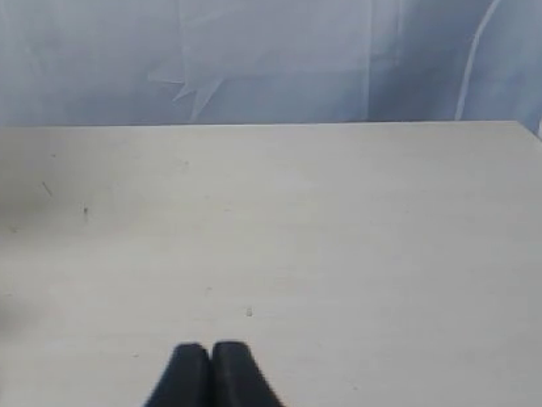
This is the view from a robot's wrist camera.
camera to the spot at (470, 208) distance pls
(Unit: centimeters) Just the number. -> 55.1
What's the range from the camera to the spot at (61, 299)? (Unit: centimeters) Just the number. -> 41.8
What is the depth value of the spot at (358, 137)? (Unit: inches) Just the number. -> 26.0
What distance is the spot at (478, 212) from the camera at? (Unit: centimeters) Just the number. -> 54.5
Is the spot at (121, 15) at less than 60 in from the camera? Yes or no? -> Yes.
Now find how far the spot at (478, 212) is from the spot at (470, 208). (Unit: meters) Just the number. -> 0.008
